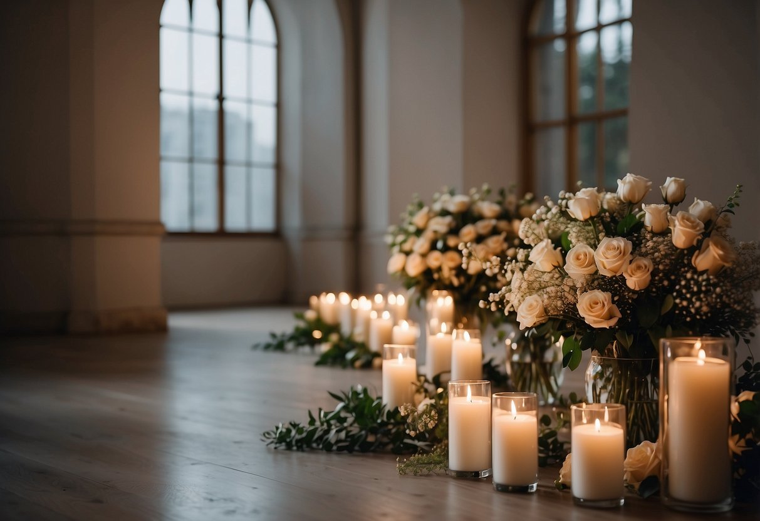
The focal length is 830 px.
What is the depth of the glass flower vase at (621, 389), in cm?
231.6
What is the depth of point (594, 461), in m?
2.01
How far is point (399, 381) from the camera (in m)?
2.90
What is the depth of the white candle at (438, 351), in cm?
339.3
